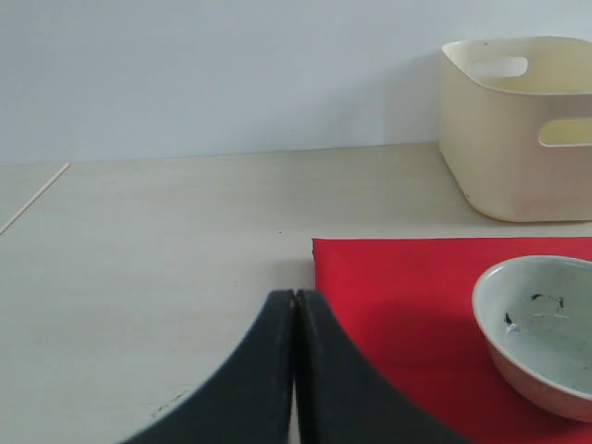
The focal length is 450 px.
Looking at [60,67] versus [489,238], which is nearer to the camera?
[489,238]

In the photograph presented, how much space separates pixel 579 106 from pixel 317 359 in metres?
0.424

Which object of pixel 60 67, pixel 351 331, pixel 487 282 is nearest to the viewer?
pixel 487 282

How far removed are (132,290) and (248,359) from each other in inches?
15.39

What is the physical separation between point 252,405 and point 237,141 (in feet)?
2.115

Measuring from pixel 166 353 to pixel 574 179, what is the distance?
1.361 ft

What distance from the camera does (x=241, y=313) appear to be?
403 millimetres

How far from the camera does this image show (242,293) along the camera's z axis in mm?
424

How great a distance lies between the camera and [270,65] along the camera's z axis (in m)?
0.639

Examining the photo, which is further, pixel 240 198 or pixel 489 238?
pixel 240 198

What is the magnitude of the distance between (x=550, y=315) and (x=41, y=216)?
0.561 meters

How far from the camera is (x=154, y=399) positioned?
0.336 m

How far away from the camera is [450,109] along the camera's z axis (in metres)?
0.581

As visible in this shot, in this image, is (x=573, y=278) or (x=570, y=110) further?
(x=570, y=110)

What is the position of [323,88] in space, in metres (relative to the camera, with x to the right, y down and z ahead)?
(0.042, -0.163, 0.654)

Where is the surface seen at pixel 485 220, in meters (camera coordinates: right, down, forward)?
(0.210, 0.021, 0.503)

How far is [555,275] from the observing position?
1.094ft

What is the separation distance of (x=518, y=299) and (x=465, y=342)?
0.164ft

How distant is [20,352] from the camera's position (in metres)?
0.384

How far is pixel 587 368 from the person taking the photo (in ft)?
1.028

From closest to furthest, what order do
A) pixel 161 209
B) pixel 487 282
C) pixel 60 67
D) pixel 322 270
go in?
pixel 487 282, pixel 322 270, pixel 161 209, pixel 60 67

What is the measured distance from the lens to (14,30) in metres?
0.622

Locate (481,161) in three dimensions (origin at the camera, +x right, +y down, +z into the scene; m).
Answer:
(0.201, -0.043, 0.491)
